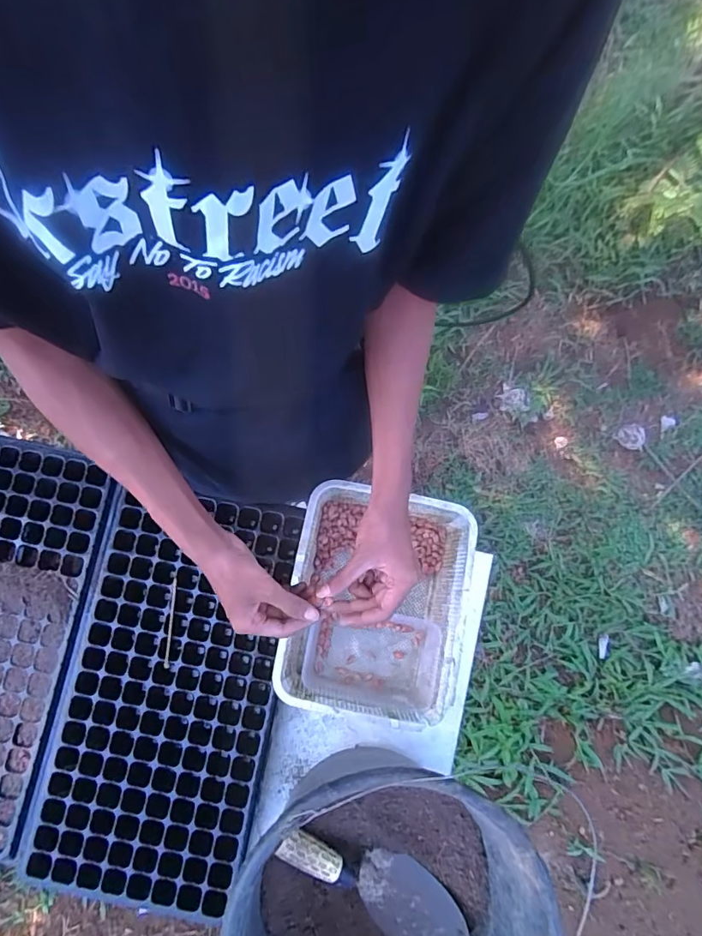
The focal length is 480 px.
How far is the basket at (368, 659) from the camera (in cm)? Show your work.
Endpoints: (414, 495), (377, 718)
Real span ≈ 29.9 cm
Apparent span = √((414 - 377)² + (718 - 495)²) = 226 px
Depth = focal length · real span / apparent span = 480 · 29.9 / 226 = 63.5 cm
